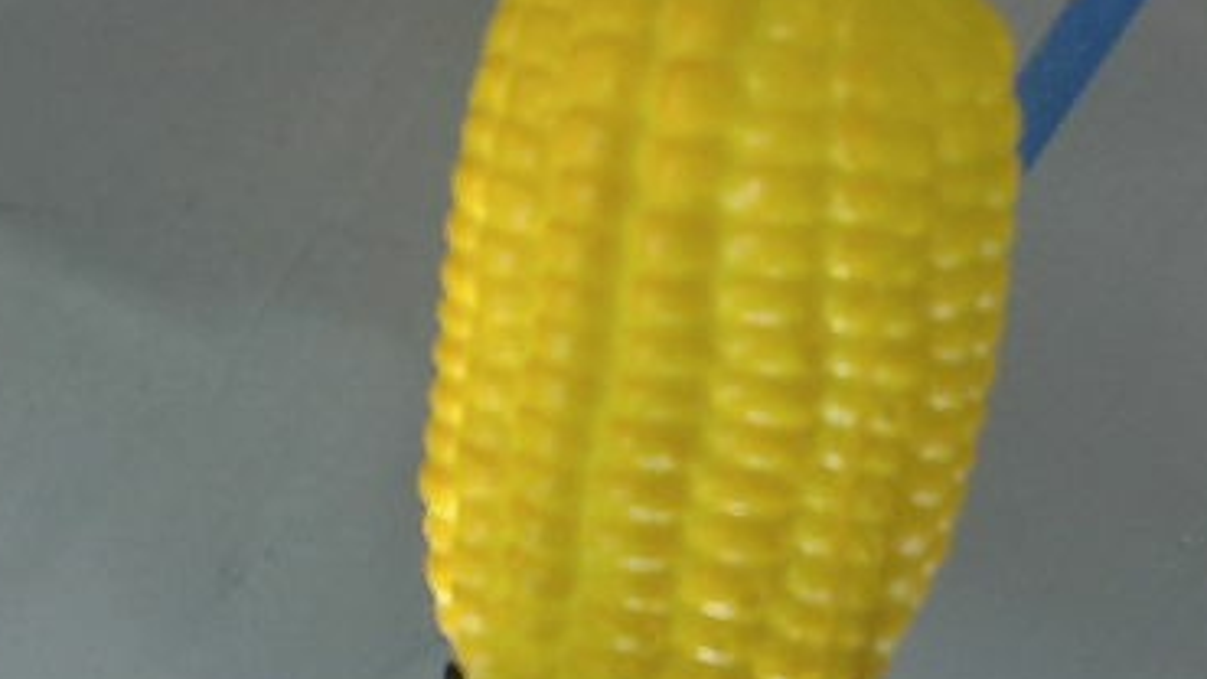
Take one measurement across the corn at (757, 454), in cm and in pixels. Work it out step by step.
Real span: about 4.8 cm
Edges: (433, 416), (964, 479)
Span in the image = sqrt((964 - 433)^2 + (479 - 416)^2) = 535 px
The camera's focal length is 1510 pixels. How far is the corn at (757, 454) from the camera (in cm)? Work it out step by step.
Distance from the camera = focal length * real span / span in the image = 1510 * 4.8 / 535 = 13.5 cm
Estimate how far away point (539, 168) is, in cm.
13.0
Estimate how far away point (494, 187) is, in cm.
13.4
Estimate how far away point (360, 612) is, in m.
0.230
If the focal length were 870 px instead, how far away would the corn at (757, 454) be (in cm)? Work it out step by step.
Distance from the camera = focal length * real span / span in the image = 870 * 4.8 / 535 = 7.8 cm
